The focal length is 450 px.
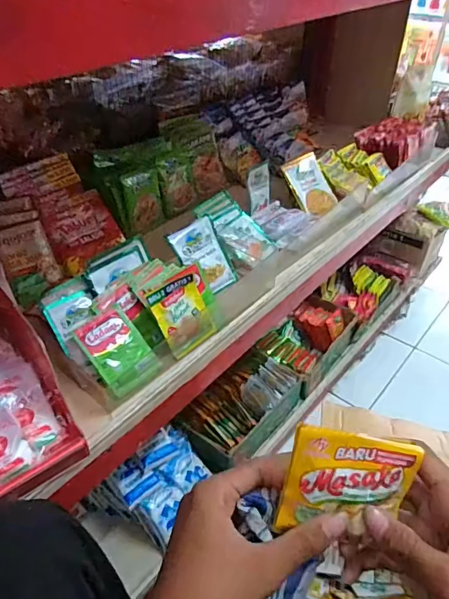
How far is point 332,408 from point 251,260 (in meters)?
0.30

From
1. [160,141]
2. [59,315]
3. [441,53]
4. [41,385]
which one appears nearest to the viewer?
[41,385]

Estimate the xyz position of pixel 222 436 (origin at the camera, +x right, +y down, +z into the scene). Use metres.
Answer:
(-0.003, 0.262, 0.855)

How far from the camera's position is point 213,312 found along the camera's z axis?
1.903 feet

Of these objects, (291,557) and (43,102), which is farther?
(43,102)

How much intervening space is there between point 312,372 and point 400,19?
0.85 metres

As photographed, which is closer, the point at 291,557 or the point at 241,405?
the point at 291,557

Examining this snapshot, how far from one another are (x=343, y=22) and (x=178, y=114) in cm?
54.3

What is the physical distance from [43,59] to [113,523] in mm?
796

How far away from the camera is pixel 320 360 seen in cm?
105.2

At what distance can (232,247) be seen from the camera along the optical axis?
696 millimetres

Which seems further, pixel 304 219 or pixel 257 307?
pixel 304 219

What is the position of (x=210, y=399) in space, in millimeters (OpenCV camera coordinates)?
(-28, 206, 915)

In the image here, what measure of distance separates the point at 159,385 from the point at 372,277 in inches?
36.57

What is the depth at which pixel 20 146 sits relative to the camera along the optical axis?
2.407ft

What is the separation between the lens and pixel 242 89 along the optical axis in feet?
3.43

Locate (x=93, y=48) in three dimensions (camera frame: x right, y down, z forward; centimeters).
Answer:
(-8.0, -15.3, 27.3)

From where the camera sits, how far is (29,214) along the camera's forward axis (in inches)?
25.66

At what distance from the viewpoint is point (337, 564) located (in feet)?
2.60

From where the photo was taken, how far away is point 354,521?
0.30m

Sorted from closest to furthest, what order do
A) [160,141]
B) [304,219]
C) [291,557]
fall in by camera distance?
[291,557], [304,219], [160,141]

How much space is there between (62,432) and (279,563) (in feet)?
0.85

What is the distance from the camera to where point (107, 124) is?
0.80 meters
